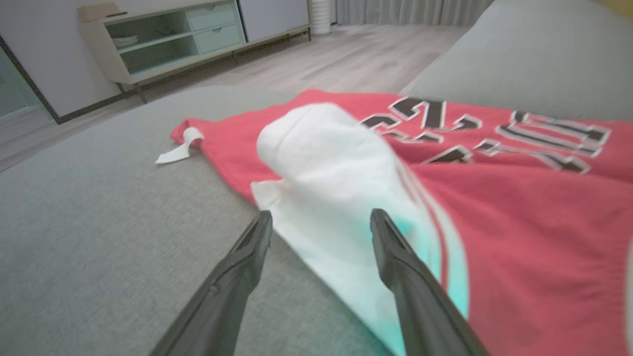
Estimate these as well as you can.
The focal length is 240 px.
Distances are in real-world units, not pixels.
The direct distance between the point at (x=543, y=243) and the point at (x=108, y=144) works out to 437 millimetres.
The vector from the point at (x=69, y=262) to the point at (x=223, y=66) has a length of 2436 millimetres.
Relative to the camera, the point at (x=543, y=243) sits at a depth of 115 millimetres.
